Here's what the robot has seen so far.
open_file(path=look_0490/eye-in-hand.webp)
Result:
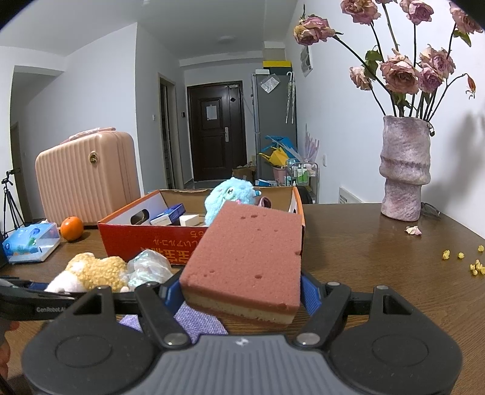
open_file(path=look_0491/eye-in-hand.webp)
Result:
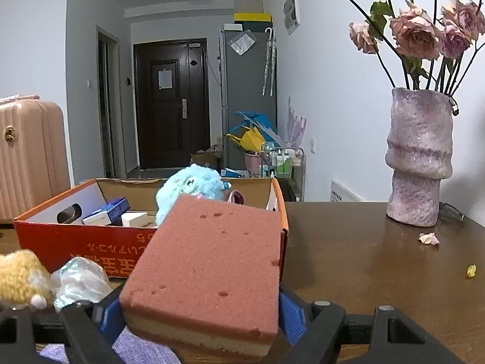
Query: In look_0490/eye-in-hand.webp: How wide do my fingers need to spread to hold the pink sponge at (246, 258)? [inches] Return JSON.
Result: {"value_in": 2.5}
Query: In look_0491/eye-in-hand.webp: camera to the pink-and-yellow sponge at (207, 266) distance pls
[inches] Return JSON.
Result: {"value_in": 5.2}
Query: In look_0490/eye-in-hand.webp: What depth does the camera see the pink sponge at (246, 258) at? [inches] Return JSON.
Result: {"value_in": 5.1}
